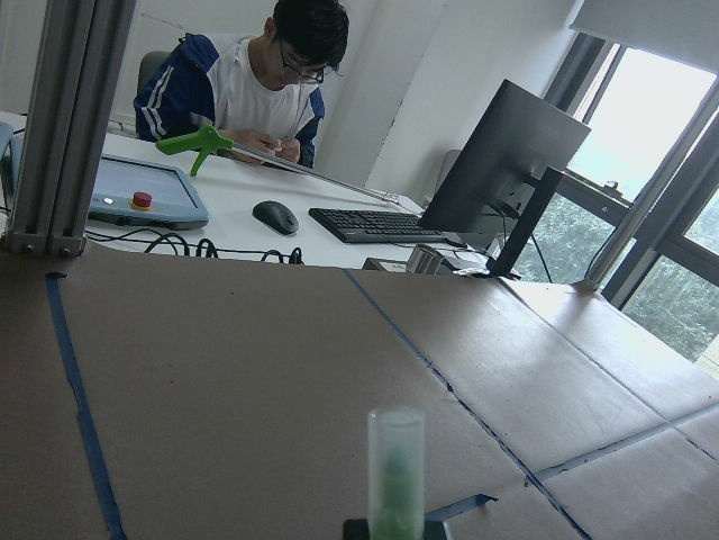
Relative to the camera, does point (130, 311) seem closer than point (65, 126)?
No

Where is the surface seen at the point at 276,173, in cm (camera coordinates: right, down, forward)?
(-22.6, -26.9, 141.7)

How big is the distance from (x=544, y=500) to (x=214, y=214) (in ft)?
2.53

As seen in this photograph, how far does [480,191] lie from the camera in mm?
1103

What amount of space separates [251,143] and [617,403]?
104.0 cm

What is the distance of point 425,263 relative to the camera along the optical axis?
3.235 ft

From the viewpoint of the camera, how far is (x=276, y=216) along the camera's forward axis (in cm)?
109.3

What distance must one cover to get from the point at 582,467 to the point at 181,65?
125.9cm

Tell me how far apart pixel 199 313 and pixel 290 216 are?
0.58 meters

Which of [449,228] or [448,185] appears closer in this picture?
[448,185]

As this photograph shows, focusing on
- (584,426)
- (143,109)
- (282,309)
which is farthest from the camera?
(143,109)

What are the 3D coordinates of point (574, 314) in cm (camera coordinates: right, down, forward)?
(44.8, 8.7, 109.3)

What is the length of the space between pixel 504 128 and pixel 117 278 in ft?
2.53

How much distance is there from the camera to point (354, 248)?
3.886 ft

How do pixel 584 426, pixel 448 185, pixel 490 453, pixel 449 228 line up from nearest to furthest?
pixel 490 453
pixel 584 426
pixel 448 185
pixel 449 228

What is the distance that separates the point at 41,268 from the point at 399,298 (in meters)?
0.47

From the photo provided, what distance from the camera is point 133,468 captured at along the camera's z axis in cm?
36.3

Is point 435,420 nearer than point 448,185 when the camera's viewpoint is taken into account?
Yes

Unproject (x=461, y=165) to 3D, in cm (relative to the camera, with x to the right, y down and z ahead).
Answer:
(19.3, -20.4, 99.8)

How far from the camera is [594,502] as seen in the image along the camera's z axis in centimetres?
55.0

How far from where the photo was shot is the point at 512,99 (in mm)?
975

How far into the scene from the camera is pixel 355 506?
0.41 m

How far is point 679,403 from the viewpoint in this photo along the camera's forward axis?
899 millimetres
